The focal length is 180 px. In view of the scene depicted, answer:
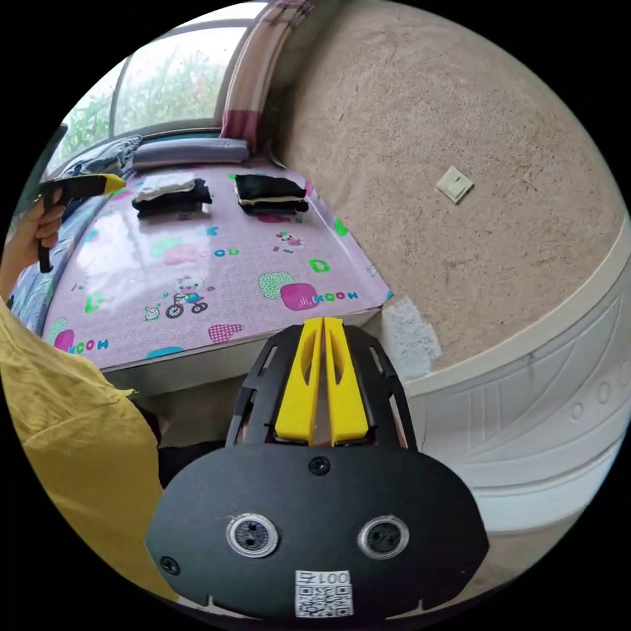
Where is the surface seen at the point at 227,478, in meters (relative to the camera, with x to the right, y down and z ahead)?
(-0.026, 0.046, 0.039)

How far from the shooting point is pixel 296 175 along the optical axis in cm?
88.9

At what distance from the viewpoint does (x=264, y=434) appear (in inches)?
2.29

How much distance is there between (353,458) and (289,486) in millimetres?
20

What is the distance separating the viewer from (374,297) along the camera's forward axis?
0.735 metres

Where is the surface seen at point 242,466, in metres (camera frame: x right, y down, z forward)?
(-0.022, 0.043, 0.043)

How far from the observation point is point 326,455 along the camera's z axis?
4.7cm

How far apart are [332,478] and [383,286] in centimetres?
73.0

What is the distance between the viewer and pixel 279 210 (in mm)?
746

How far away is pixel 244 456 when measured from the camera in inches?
1.79

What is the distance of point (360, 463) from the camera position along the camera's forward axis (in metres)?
0.044

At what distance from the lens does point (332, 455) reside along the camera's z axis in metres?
0.047

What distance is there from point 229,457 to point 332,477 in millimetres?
32

